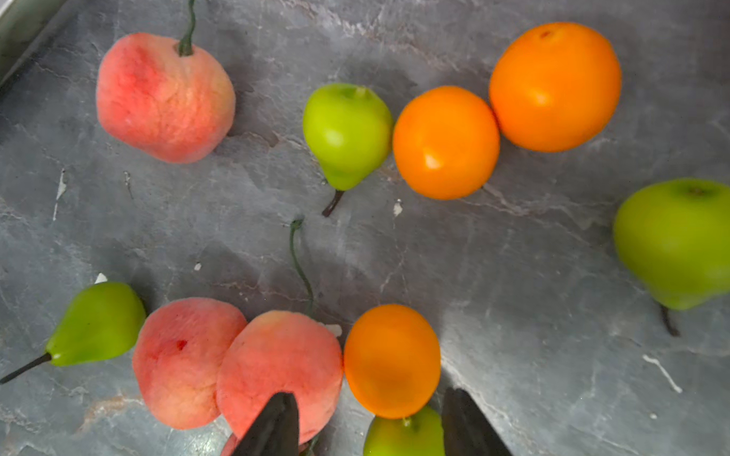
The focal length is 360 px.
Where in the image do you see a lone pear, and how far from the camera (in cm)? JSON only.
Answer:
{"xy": [693, 243], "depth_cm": 8.9}

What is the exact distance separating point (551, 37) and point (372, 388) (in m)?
0.11

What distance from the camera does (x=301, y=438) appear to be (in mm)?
123

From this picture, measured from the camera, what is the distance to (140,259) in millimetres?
168

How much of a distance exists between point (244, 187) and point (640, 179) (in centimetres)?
14.3

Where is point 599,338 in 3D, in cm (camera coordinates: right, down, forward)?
(8.0, 3.5, 12.4)

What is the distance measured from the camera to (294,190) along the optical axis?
0.472 ft

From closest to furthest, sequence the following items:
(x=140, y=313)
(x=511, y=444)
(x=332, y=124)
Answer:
1. (x=332, y=124)
2. (x=511, y=444)
3. (x=140, y=313)

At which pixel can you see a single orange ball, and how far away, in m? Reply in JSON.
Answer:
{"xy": [391, 359], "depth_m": 0.115}

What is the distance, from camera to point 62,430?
198 millimetres

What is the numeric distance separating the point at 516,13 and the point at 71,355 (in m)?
0.20

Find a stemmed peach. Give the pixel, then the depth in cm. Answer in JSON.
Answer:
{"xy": [166, 99], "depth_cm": 11.2}

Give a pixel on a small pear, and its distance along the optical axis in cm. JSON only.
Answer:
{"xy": [97, 323], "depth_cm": 14.9}

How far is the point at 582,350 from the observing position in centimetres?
12.6

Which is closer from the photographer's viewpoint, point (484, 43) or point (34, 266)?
point (484, 43)

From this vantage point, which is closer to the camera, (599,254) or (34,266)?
(599,254)

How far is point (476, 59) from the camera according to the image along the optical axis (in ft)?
0.39

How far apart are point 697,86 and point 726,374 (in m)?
0.09

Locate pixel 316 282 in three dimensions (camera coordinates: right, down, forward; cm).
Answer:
(-2.0, 2.0, 14.8)

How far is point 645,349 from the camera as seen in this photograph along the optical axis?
0.397 ft

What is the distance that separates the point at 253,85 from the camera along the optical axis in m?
0.14
